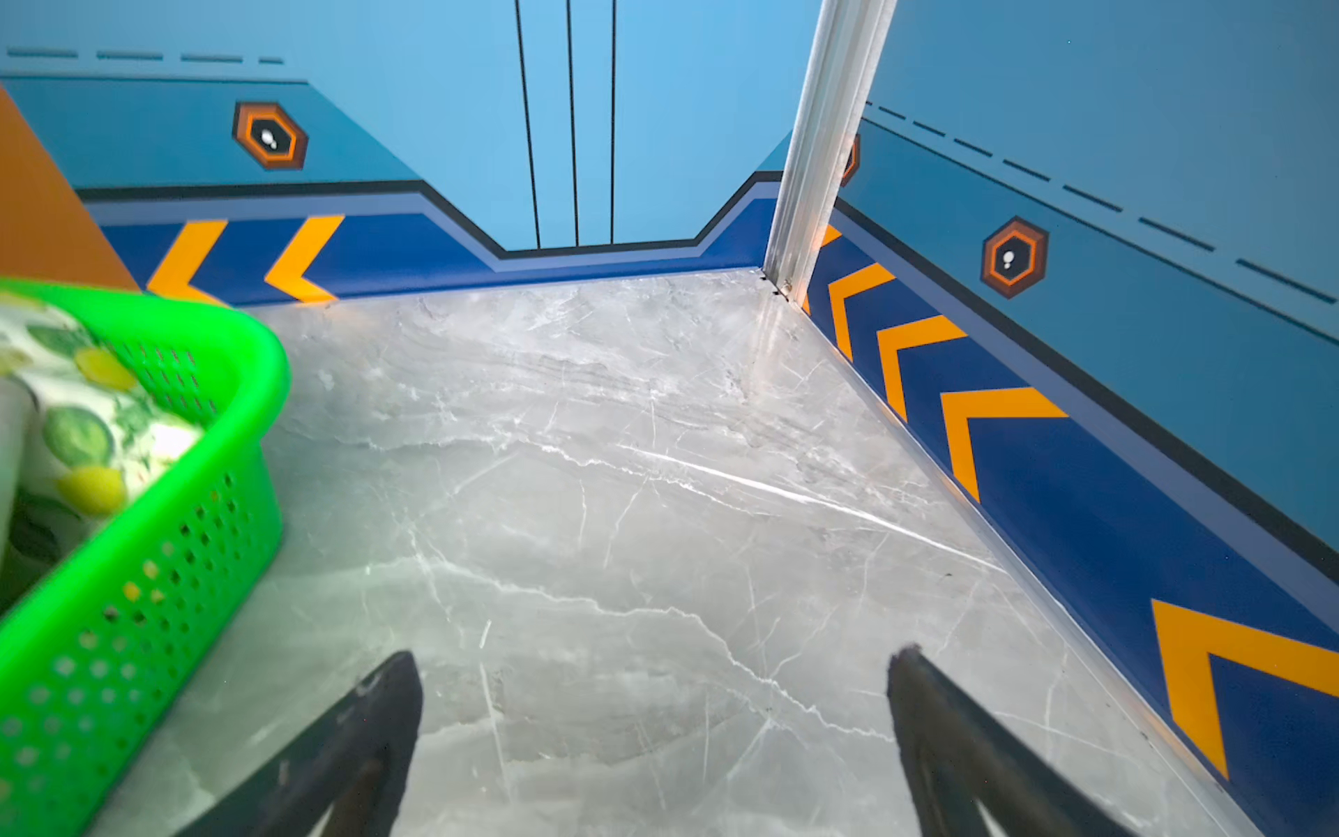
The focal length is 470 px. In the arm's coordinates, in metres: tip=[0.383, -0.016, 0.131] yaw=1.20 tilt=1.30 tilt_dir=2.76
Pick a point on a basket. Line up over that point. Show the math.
Basket: at (238, 364)
Spot straight below the gripper: (628, 808)
Offset right in the picture ≈ -0.175 m
Offset up in the picture ≈ 0.126 m
Picture right, in the arm's axes = (cos(yaw), sin(yaw)) = (cos(1.20), sin(1.20)) = (0.362, 0.932)
Picture up, in the arm's axes = (-sin(yaw), cos(yaw)) = (-0.932, 0.362)
Move = offset right * picture right + offset up * picture up = -0.175 * (0.362, 0.932) + 0.126 * (-0.932, 0.362) = (-0.181, -0.117) m
Goal = tip + move = (0.383, -0.016) + (-0.181, -0.117) = (0.202, -0.133) m
Length of the move = sqrt((-0.181)^2 + (-0.117)^2) = 0.216 m
Lined up before moving (within 0.02 m)? 0.216 >= 0.02, so no
